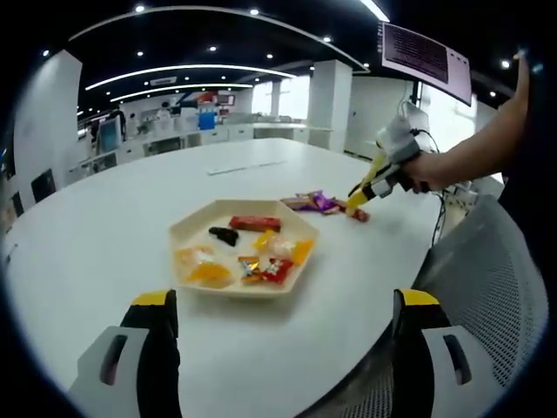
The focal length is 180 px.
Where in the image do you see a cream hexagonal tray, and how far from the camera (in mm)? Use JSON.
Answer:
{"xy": [187, 227], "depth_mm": 258}

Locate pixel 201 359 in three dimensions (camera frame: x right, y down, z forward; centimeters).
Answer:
(-7.7, 13.6, 11.7)

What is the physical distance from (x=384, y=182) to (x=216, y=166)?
1.809 feet

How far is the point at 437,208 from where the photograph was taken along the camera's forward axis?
1.486ft

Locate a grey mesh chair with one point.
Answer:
[487, 295]

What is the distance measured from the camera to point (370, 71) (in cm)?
346.7

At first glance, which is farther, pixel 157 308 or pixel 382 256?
pixel 382 256

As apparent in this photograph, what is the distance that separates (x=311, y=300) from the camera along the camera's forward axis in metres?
0.194

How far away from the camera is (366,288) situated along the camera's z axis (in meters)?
0.208

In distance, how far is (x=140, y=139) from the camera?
1.680 metres

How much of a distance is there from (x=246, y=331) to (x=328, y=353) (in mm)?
84

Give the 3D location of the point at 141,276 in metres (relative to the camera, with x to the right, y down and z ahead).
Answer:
(-0.197, 0.088, 0.186)

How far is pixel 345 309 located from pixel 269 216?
0.204 meters

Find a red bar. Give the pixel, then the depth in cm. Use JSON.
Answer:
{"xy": [255, 223], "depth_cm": 29.2}

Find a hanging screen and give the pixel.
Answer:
(426, 57)

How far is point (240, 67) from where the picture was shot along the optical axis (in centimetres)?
404.4

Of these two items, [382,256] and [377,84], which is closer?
[382,256]

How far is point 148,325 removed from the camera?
0.054 metres

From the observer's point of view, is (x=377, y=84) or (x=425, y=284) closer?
(x=425, y=284)

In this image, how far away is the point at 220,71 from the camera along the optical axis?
4534 mm

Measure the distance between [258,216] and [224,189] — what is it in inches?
6.82
